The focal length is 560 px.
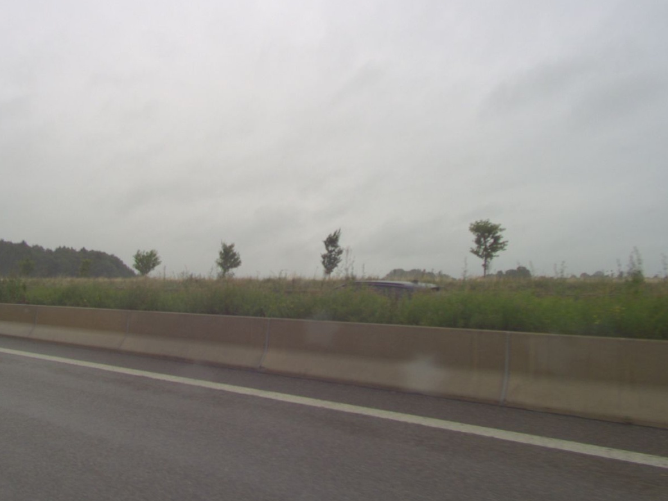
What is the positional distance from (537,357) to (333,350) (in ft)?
8.58

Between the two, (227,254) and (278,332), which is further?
(227,254)

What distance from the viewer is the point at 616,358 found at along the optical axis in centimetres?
610

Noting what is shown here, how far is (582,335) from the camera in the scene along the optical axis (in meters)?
6.38

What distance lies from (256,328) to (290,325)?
2.05 ft

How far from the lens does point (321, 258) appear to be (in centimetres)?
3797

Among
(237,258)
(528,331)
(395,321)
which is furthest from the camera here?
(237,258)

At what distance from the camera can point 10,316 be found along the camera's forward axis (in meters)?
12.8

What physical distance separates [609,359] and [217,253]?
39142mm

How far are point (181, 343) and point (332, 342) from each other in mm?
3062

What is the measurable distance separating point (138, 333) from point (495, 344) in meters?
6.41

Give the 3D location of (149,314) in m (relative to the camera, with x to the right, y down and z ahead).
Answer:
(-3.45, 1.17, 10.10)

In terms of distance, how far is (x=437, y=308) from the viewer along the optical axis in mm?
7659

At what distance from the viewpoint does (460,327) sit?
736 cm

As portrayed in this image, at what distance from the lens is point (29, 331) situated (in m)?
12.1

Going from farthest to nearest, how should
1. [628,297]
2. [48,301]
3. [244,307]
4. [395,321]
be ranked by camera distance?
[48,301], [244,307], [395,321], [628,297]

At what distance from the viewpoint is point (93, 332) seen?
1092 centimetres

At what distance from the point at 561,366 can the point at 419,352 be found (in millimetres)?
1569

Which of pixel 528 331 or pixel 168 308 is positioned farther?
pixel 168 308

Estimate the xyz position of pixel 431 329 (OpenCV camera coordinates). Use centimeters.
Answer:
(117, 95, 715)

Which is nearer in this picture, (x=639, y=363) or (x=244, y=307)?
(x=639, y=363)

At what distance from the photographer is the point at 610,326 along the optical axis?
638cm

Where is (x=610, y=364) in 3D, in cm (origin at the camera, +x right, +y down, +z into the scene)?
(274, 112, 613)
